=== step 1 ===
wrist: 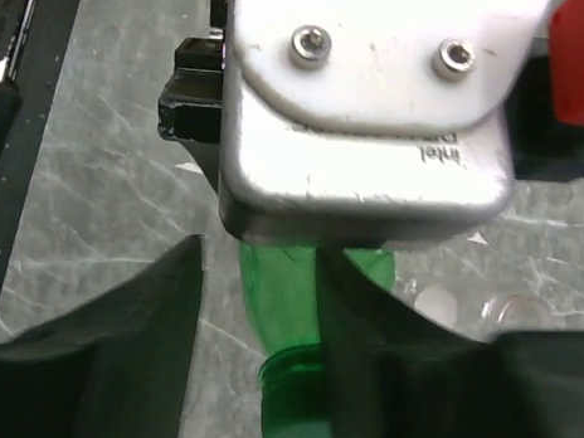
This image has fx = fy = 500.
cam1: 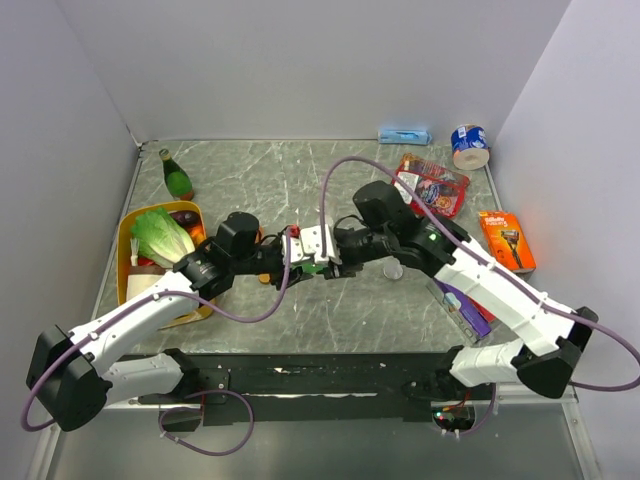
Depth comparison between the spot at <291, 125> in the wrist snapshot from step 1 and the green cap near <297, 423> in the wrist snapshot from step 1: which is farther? the green cap near <297, 423> in the wrist snapshot from step 1
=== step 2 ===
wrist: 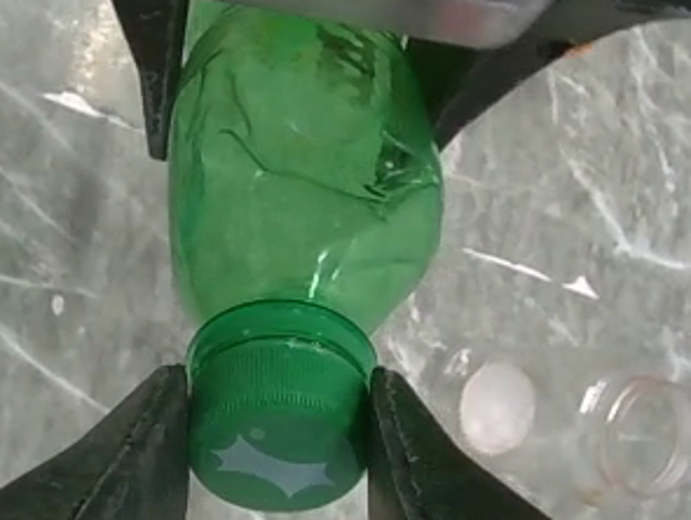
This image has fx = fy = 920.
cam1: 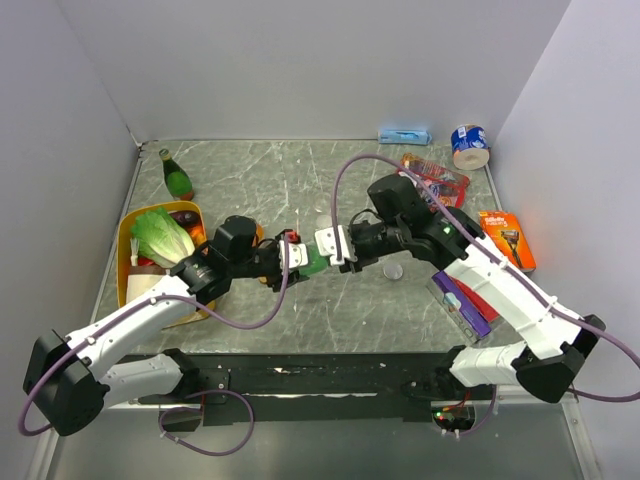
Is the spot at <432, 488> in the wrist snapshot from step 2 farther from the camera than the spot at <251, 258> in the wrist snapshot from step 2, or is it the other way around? the spot at <251, 258> in the wrist snapshot from step 2
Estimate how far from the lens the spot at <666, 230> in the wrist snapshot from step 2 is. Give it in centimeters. approx. 56.5cm
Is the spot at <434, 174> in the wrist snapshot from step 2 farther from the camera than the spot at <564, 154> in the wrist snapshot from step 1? yep
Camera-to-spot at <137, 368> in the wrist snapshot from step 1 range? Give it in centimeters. approx. 8.0cm
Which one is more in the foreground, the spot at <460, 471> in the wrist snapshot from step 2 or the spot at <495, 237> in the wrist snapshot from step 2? the spot at <460, 471> in the wrist snapshot from step 2
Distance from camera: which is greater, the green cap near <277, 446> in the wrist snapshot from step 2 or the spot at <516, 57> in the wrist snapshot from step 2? the spot at <516, 57> in the wrist snapshot from step 2
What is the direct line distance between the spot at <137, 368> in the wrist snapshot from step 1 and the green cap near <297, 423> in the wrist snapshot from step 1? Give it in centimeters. approx. 5.8cm
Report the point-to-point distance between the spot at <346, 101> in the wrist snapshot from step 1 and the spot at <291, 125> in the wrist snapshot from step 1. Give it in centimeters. approx. 0.8cm
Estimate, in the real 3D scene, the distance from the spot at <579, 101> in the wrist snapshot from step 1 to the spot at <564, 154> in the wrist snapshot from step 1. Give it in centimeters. approx. 1.3cm
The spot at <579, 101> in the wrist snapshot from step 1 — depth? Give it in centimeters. approx. 6.4cm
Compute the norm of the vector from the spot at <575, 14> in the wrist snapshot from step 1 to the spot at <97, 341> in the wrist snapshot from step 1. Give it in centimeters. approx. 8.1cm
